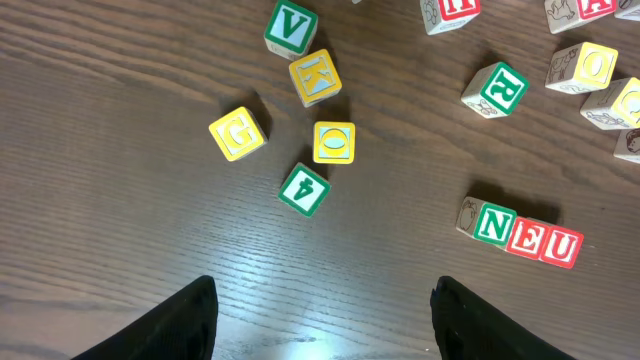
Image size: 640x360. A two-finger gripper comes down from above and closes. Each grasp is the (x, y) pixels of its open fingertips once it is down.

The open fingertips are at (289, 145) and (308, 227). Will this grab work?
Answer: Yes

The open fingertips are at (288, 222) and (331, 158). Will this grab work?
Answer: No

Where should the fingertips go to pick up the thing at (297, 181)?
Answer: [[276, 168], [331, 205]]

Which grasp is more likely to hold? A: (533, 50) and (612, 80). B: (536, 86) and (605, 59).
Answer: B

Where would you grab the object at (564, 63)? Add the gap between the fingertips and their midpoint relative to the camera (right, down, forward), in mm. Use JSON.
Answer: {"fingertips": [[529, 96], [610, 44]], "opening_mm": 79, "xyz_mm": [204, -91, 265]}

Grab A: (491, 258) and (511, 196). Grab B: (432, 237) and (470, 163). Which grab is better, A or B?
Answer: A

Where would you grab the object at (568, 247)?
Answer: [[498, 258], [521, 201]]

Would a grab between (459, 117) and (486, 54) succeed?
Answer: Yes

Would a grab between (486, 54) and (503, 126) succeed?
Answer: Yes

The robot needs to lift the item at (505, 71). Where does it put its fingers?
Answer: [[452, 121], [513, 55]]

